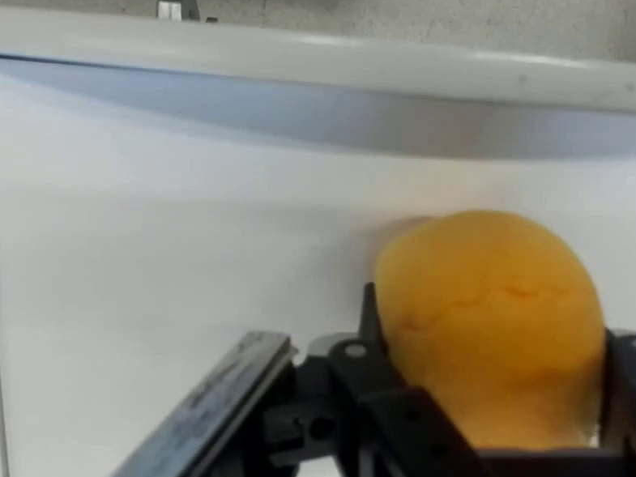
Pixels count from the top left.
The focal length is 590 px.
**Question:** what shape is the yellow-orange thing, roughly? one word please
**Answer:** round

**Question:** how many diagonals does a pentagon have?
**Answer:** a pentagon has five diagonals.

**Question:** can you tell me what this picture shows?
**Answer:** a close-up from a gripper's camera of a rounded yellow-orange object by the dark gripper fingers, over a white surface with a raised pale edge.

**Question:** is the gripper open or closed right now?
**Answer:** it's open at least partway, with the yellow-orange object by its fingers.

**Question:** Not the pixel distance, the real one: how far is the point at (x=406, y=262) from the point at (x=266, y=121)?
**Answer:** 0.051 metres

